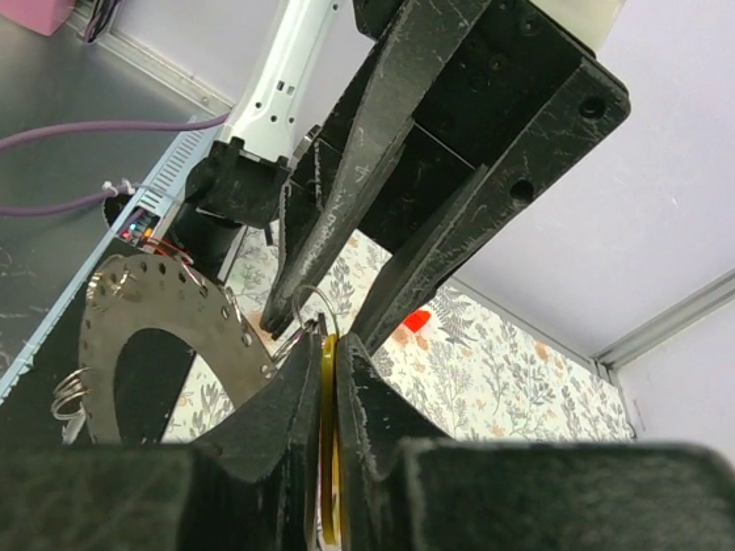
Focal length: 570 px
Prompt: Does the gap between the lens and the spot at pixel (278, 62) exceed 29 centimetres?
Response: Yep.

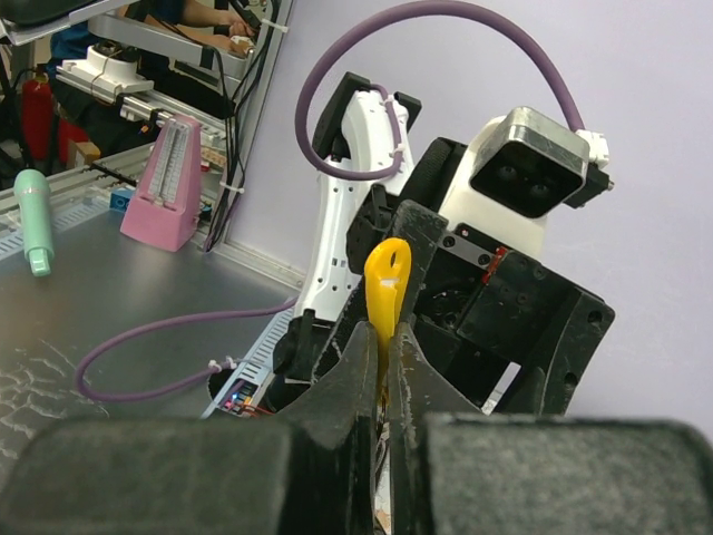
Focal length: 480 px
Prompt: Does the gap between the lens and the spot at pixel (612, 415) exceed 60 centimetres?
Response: Yep.

